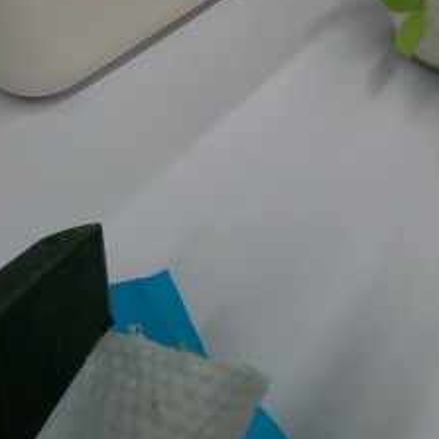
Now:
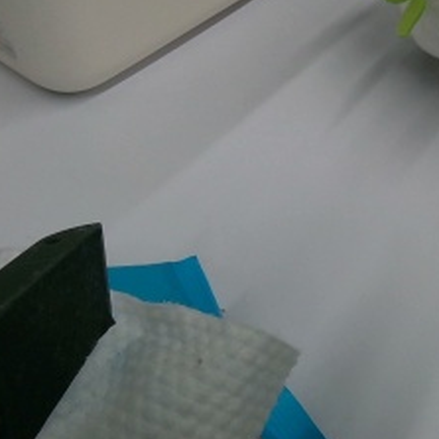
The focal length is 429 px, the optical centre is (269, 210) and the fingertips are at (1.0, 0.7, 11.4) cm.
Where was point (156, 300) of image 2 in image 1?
[121, 323]
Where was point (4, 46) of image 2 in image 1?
out of view
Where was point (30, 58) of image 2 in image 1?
out of view
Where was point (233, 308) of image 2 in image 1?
[211, 320]
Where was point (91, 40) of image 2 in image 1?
[56, 42]
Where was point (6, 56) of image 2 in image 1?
out of view
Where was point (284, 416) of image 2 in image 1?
out of view
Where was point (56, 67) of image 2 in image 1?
[19, 72]
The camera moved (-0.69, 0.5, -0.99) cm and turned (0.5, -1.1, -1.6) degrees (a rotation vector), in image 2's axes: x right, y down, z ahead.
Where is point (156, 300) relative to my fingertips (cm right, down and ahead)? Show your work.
Same point in image 1: (121, 323)
Lens distortion: small
With the camera's turn undone = (121, 323) rotated by (-0.5, 1.1, 1.6) degrees = (127, 322)
Disparity in x = 127 − 156 = -29 px
Pixels from centre = 127 − 269 = -142 px
Depth = (focal length × move right − pixels from centre × move ahead) ÷ disparity = (429 × (-0.69) − (-142) × (-0.99)) ÷ (-29) = (-296.01 − 140.58) ÷ (-29) = -436.59 ÷ (-29) = 15.1 cm
Right of the camera = (x − centre x) × depth ÷ focal length = (156 − 269) × 15.1 ÷ 429 = -4.0 cm
Down from the camera = (y − centre y) × depth ÷ focal length = (300 − 210) × 15.1 ÷ 429 = 3.2 cm
Offset = (right, down, depth) − fingertips = (-4.0, 3.2, 15.1) − (1.0, 0.7, 11.4) = (-5.0, 2.5, 3.7) cm
Between the fingers? no
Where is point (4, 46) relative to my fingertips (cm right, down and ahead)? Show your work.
Same point in image 1: out of view, so can't triangulate
Depth ≈ 24.5 cm
Right of the camera ≈ -15.3 cm
Down from the camera ≈ -9.5 cm
Offset = (right, down, depth) − fingertips = (-15.3, -9.5, 24.5) − (1.0, 0.7, 11.4) = (-16.3, -10.2, 13.1) cm
Between the fingers? no
